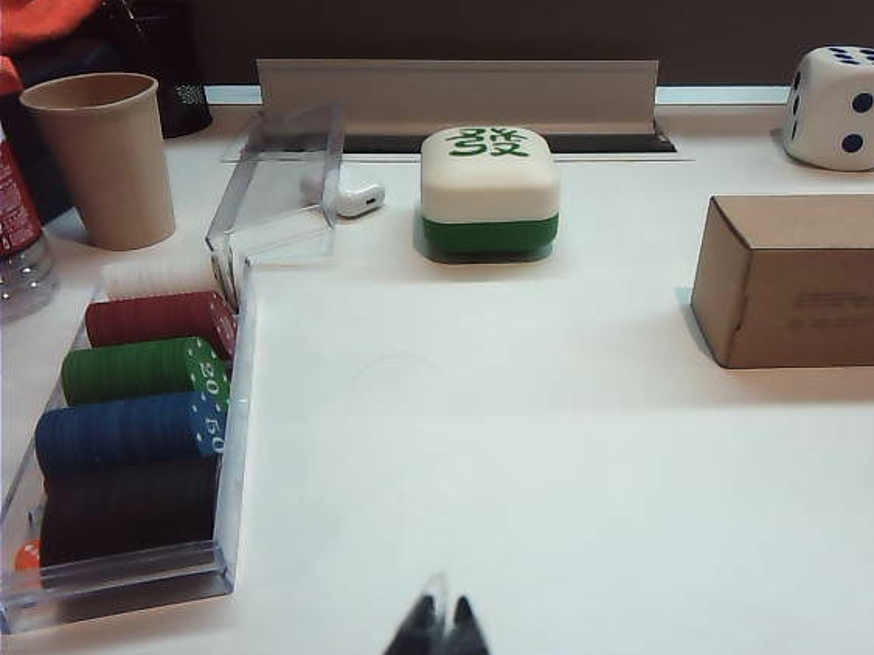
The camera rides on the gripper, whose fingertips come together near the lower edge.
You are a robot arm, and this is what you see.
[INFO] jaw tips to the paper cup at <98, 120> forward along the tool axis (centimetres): 34.8
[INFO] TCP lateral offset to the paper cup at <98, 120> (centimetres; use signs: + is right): -22.9
